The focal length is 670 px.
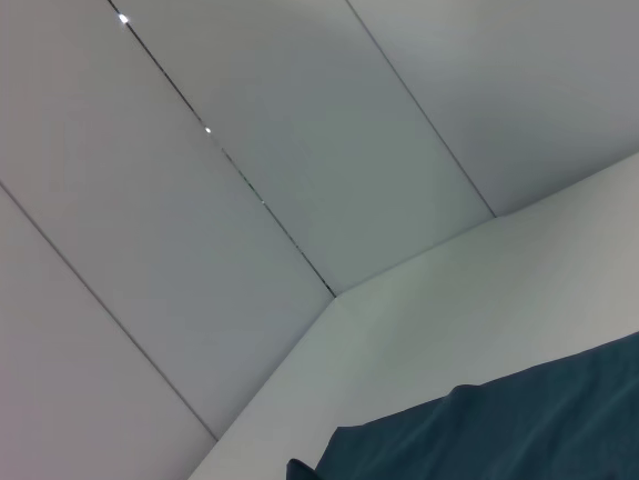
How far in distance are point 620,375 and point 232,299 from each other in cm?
76.4

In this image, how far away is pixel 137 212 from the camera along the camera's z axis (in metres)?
1.10

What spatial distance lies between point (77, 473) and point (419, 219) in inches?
26.25

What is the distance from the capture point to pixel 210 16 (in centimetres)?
114.6

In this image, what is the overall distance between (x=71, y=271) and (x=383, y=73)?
56.3 centimetres

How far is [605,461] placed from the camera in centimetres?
43.8

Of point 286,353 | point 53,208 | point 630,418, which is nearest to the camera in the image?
point 630,418

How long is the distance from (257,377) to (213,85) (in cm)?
52.1

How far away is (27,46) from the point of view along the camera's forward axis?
41.78 inches

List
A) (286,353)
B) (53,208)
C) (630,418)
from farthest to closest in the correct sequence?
(286,353) → (53,208) → (630,418)

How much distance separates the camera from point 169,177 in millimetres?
1164

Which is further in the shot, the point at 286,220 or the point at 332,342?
the point at 286,220

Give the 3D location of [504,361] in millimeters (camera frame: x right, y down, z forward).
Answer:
(182, 120, 661)

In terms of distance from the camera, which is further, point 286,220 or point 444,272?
point 286,220

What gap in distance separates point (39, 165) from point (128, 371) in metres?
0.33

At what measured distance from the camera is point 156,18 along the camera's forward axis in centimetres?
119.0

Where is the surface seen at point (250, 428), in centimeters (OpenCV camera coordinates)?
(-10.3, 28.1, 100.4)

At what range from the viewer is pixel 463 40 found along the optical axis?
38.96 inches

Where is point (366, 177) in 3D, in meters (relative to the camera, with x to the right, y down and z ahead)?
(0.083, -0.110, 1.179)

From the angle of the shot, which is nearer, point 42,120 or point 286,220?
point 42,120

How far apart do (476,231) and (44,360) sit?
68.6cm

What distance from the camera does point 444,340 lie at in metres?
0.81

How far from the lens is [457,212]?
1.14 m
